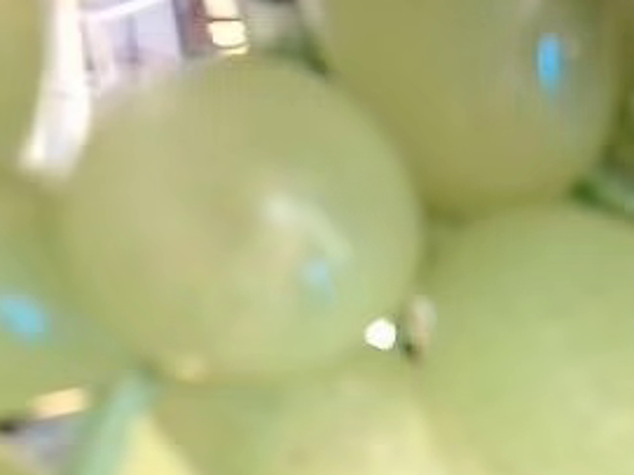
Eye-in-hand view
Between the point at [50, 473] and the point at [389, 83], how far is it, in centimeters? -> 4.7
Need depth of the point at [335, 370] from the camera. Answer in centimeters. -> 7.1
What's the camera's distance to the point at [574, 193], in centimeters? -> 7.8
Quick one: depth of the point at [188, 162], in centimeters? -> 6.6
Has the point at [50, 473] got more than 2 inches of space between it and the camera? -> yep
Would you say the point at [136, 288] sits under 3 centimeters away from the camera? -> nope
